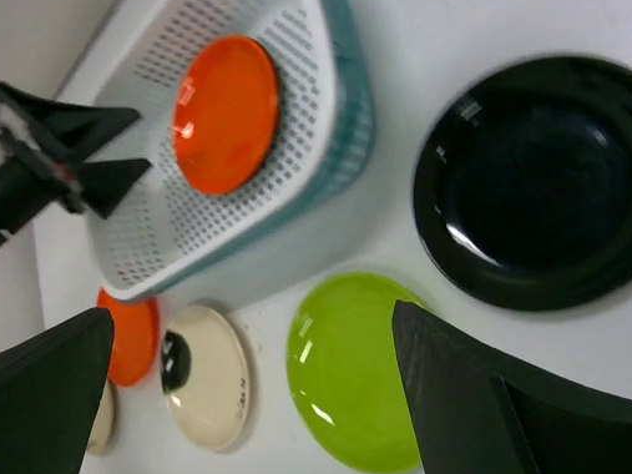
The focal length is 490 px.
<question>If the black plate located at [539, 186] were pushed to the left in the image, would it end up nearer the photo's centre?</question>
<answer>yes</answer>
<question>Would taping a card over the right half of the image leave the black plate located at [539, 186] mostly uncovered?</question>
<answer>no</answer>
